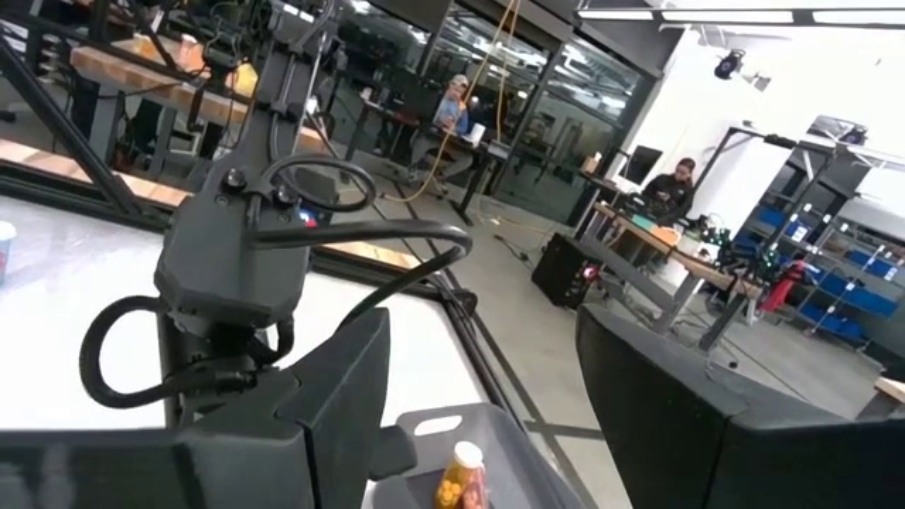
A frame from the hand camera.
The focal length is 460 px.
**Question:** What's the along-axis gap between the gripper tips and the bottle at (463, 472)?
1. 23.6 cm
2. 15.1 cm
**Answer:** 1

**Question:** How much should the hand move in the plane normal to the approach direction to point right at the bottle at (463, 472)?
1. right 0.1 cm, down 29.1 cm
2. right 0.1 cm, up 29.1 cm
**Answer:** 1

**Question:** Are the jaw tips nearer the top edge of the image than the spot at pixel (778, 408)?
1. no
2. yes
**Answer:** 2

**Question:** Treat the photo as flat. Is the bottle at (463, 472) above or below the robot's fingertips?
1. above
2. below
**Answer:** 2

